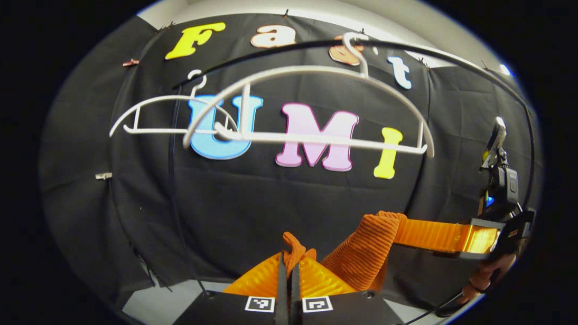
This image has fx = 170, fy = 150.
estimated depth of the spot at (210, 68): 11.7 inches
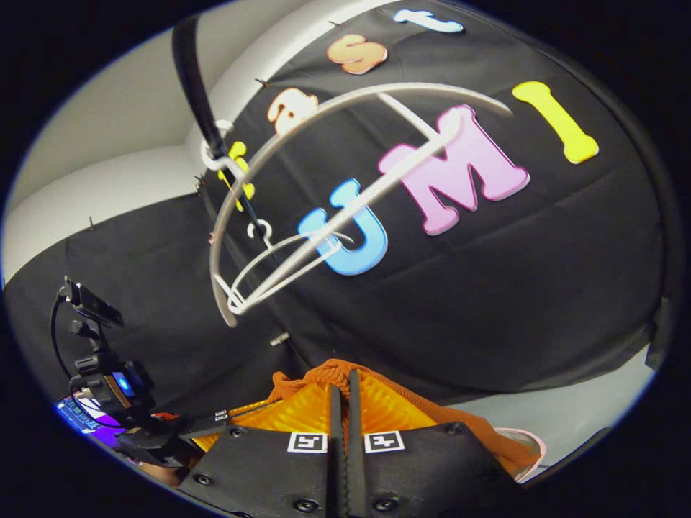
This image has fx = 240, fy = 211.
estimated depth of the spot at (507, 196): 18.3 inches
